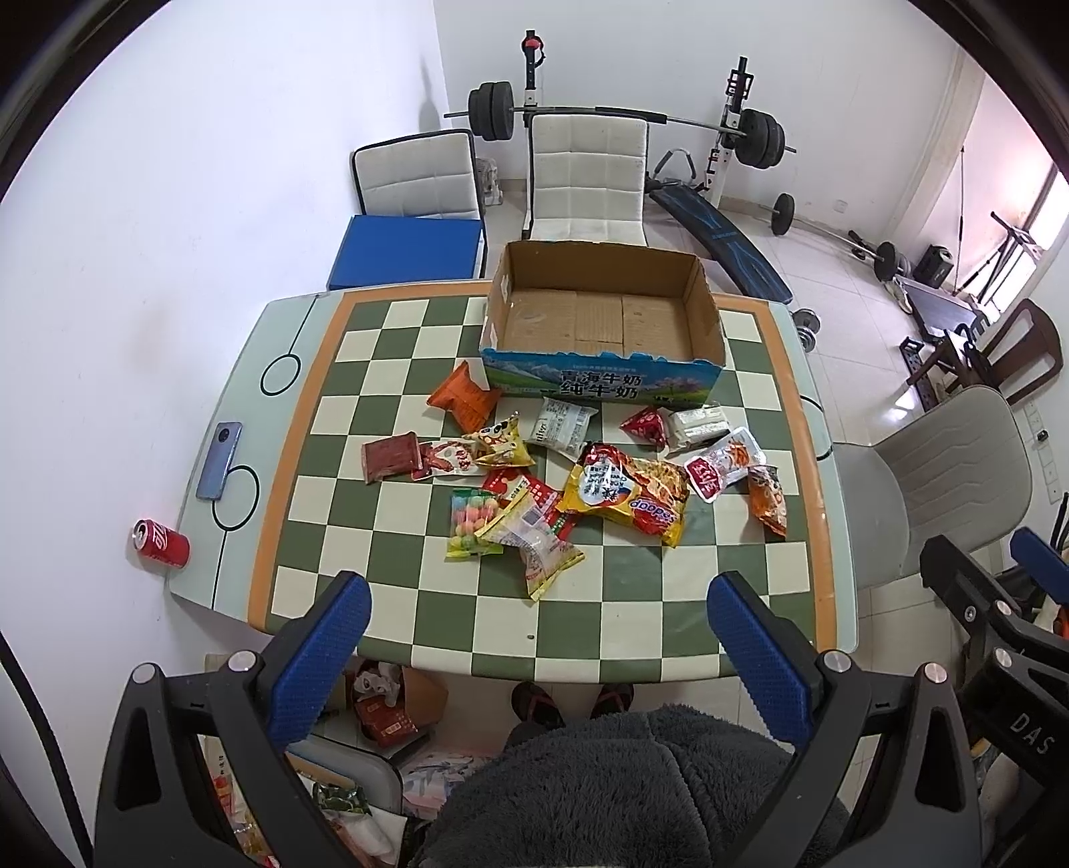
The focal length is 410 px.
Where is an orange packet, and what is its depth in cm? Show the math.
Pixel: (465, 394)
Edge pixels: (444, 380), (488, 419)
Size in the image = √((488 - 444)² + (419 - 380)²) = 59 px
Real size ≈ 9.4 cm
Distance = focal length × real size / size in the image = 410 × 9.4 / 59 = 65.3 cm
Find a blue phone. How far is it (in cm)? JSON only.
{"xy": [219, 461], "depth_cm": 61.2}
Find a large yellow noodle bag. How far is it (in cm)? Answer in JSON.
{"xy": [629, 495], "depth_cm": 53.6}
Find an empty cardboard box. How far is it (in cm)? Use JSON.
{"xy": [602, 314], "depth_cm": 71.0}
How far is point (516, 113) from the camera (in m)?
1.611
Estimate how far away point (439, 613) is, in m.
0.514
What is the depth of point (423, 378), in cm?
68.4
